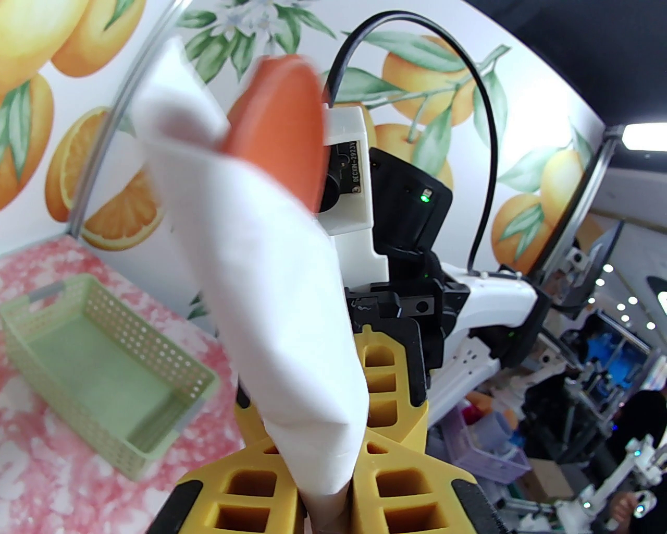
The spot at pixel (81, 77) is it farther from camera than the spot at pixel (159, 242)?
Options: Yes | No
No
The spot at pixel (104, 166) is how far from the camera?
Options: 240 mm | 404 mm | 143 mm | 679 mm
679 mm
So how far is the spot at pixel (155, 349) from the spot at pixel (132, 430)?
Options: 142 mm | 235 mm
142 mm
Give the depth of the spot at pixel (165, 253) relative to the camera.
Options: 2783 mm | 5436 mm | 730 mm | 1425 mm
730 mm
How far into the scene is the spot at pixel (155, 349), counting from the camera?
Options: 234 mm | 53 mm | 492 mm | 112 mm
492 mm
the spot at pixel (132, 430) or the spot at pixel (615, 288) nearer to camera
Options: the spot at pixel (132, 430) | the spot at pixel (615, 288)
the spot at pixel (132, 430)
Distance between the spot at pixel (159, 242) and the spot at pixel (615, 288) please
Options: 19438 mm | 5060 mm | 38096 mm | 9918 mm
5060 mm
